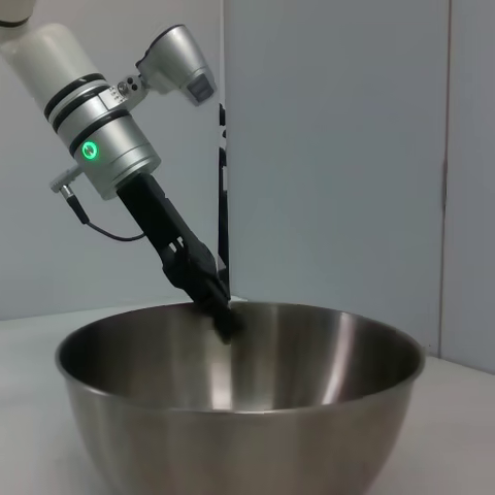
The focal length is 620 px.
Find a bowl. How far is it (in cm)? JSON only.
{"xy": [170, 423], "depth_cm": 27.9}
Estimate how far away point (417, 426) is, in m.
0.486
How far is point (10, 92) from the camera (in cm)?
82.8
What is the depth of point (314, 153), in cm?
79.0
